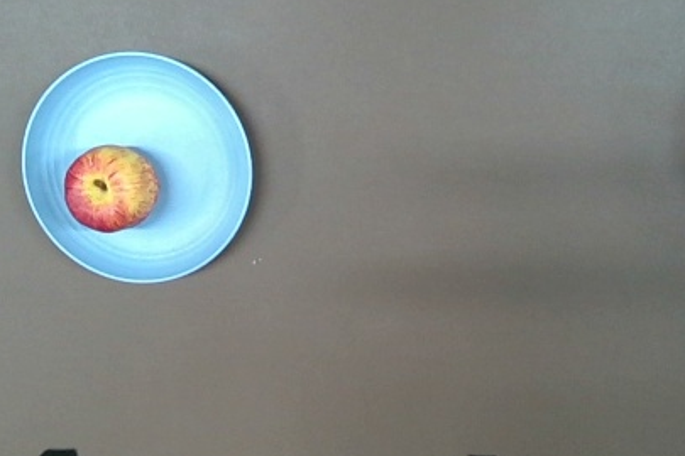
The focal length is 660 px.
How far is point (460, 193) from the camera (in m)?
0.586
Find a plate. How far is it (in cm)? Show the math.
Pixel: (146, 102)
Edges: (22, 168), (251, 168)
Size in the image = 251 - 22 = 229 px
Real size ≈ 19.8 cm
Distance = focal length * real size / size in the image = 660 * 19.8 / 229 = 57.1 cm
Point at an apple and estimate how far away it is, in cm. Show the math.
Pixel: (112, 183)
Edges: (65, 189), (158, 189)
Size in the image = 158 - 65 = 93 px
Real size ≈ 7.4 cm
Distance = focal length * real size / size in the image = 660 * 7.4 / 93 = 52.5 cm
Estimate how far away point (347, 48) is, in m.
0.559
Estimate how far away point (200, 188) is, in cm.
58.2
